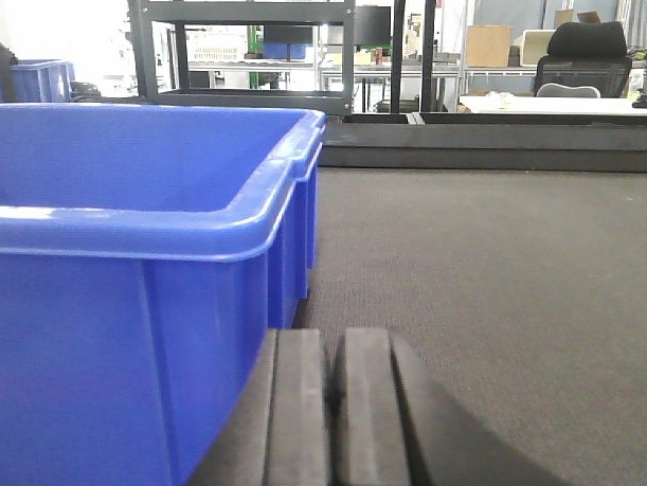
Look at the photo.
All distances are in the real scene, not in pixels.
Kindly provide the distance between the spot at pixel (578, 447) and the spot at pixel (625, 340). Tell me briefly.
About 15.1 centimeters apart.
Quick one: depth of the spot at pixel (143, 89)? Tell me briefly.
Approximately 165.3 centimeters.
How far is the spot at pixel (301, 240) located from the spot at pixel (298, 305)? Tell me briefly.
Close to 11.1 centimeters.
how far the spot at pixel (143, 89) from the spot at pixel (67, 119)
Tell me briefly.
Around 121.5 centimeters.
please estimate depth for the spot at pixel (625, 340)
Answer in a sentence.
Its depth is about 43.9 centimeters.
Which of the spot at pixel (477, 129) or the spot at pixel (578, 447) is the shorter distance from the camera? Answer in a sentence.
Pretty sure it's the spot at pixel (578, 447).
